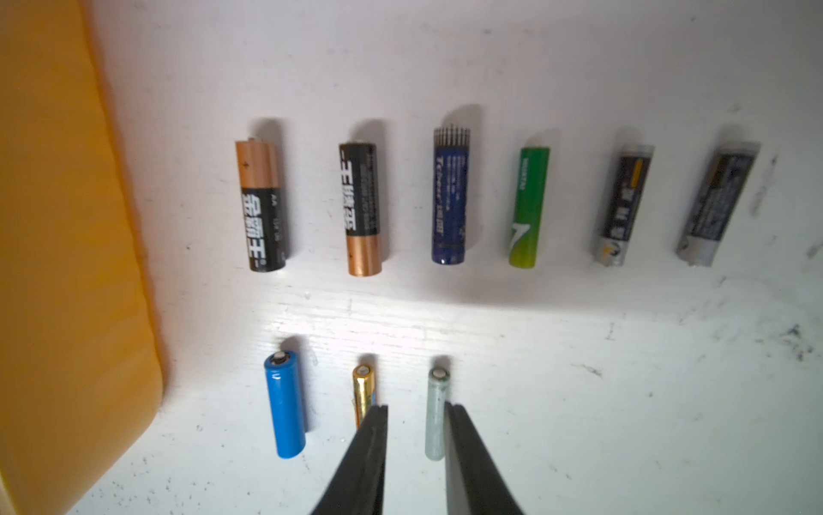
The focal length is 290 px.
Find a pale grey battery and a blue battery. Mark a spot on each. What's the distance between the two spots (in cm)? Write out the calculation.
Pale grey battery: pixel (438, 376), depth ~ 13.2 cm
Blue battery: pixel (281, 363), depth ~ 13.2 cm
Offset across the image ~ 7.2 cm
Depth offset = 13.2 - 13.2 = 0.0 cm
Straight-line distance = sqrt(offset across the image**2 + depth offset**2) = sqrt(7.2**2 + 0.0**2) = 7.2 cm
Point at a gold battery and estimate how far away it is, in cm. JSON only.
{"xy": [364, 374], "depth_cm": 13.2}
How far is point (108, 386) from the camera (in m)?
0.118
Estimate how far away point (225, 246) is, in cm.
12.9
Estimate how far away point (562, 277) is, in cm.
12.1
